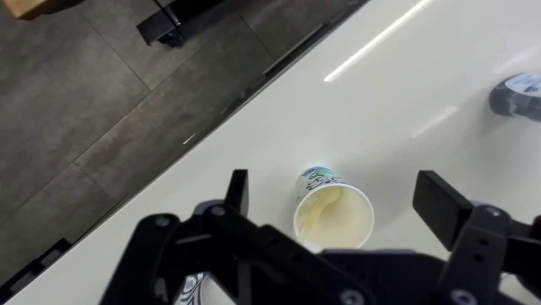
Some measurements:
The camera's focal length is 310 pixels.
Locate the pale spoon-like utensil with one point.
(x=317, y=212)
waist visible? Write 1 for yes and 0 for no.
0
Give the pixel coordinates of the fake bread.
I can't see the fake bread here.
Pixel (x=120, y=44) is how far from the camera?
116 centimeters or so.
